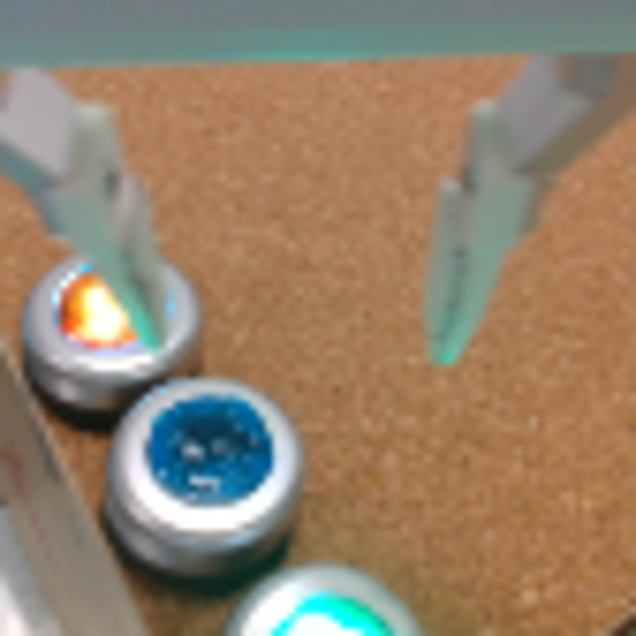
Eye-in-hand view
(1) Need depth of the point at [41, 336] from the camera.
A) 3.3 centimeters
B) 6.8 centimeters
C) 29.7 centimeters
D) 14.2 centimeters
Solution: C
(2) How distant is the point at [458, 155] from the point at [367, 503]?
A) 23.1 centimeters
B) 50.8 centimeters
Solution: A
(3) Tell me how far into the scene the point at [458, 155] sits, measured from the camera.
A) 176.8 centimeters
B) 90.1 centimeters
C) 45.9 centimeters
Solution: C
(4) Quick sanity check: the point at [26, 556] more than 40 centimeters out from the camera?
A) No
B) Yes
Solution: A
